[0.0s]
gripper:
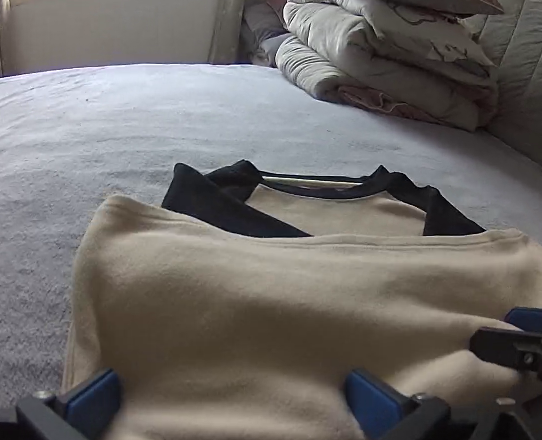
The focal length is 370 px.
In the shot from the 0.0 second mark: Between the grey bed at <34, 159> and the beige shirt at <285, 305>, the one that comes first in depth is the beige shirt.
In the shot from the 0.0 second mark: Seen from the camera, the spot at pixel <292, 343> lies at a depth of 14.2 cm.
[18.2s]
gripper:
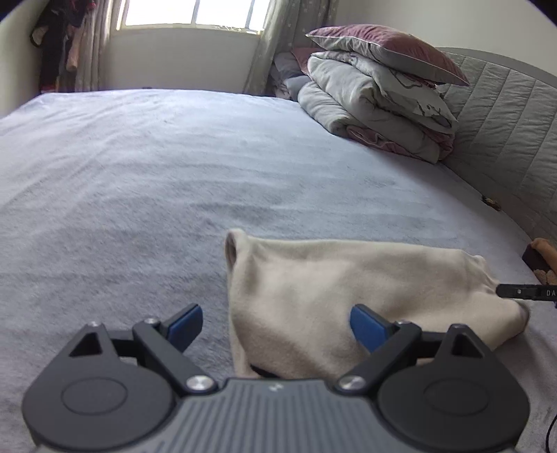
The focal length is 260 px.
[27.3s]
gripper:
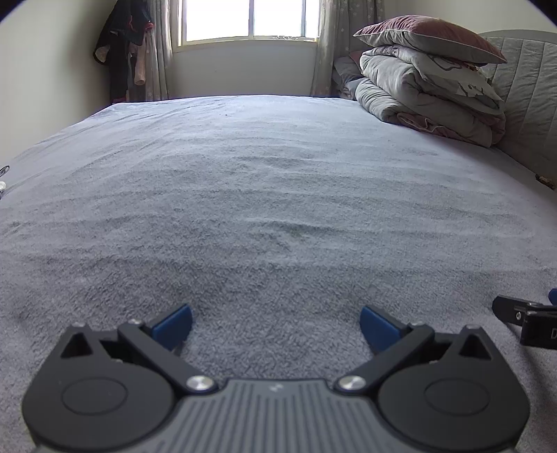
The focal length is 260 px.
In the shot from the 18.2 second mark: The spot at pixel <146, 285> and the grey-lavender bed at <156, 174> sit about 21.4 cm from each other.
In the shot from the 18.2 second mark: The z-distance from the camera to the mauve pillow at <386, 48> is 53.8 cm.
